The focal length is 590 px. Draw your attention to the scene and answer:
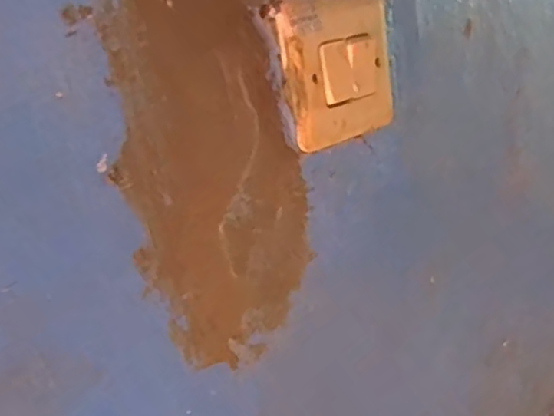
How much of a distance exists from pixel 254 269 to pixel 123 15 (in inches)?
5.66

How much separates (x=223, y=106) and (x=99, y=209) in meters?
0.080

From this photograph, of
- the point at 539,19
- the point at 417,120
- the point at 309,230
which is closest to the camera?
the point at 309,230

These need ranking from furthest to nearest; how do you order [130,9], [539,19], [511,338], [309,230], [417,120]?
[511,338] → [539,19] → [417,120] → [309,230] → [130,9]

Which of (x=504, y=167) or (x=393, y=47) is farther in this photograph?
(x=504, y=167)

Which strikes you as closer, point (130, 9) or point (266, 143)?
point (130, 9)

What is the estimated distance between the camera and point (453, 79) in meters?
0.435

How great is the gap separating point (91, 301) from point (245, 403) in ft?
0.387

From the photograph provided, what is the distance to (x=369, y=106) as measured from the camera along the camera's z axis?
0.363 m

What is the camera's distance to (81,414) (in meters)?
0.298

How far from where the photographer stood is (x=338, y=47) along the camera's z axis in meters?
0.340

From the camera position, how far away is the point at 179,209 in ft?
1.023

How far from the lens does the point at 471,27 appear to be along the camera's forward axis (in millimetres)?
436

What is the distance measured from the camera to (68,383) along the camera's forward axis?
29.2cm

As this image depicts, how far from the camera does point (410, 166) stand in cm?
42.0

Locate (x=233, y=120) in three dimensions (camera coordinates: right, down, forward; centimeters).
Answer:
(-2.1, -4.4, 32.1)

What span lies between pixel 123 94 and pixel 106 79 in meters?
0.010

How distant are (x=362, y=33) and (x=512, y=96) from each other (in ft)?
0.672

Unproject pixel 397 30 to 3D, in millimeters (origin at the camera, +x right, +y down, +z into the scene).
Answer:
(79, -113, 385)

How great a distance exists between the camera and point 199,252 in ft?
1.055

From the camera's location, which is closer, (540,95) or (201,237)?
(201,237)

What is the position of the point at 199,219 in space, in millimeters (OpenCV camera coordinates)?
(-39, 7, 319)

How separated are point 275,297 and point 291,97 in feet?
0.381
